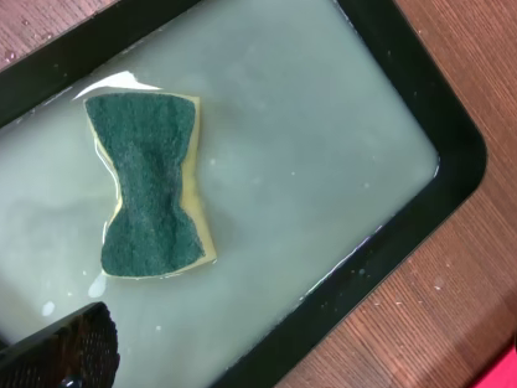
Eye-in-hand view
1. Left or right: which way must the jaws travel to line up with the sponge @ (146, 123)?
left
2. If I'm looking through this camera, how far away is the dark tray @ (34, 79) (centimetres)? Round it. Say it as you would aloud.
eighteen centimetres
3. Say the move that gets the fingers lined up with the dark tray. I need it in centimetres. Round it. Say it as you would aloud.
left: thirteen centimetres, up: three centimetres
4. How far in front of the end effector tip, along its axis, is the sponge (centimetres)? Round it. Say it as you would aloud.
eleven centimetres
